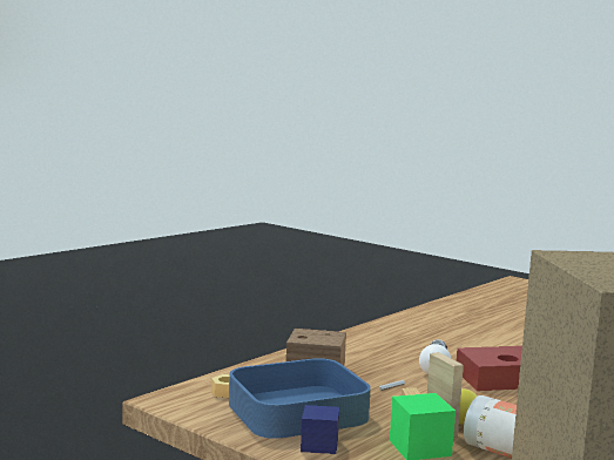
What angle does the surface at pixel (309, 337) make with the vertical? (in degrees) approximately 88°
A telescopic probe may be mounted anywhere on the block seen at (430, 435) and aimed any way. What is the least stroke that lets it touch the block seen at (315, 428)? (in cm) approximately 5 centimetres
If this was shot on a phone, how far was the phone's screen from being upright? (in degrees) approximately 10°
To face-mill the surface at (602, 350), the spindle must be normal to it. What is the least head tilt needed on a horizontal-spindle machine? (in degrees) approximately 0°
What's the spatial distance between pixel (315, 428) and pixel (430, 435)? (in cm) approximately 12 centimetres
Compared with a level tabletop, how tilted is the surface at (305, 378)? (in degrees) approximately 90°
